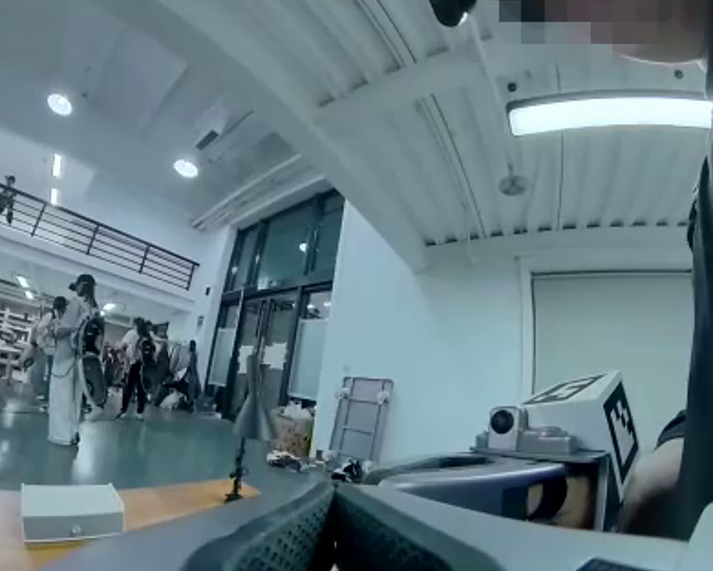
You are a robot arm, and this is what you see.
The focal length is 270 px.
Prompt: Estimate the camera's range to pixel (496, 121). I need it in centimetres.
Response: It's roughly 161.0 centimetres from the lens.

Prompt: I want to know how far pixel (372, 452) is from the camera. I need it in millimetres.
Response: It's 2439 millimetres away.

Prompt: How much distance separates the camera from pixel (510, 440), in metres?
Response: Somewhere near 0.152 metres.

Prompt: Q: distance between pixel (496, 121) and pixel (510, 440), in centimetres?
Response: About 200.8 centimetres.

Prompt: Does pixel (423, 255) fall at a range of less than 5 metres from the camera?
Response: Yes.

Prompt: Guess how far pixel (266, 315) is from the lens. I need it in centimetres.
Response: Approximately 457.6 centimetres.

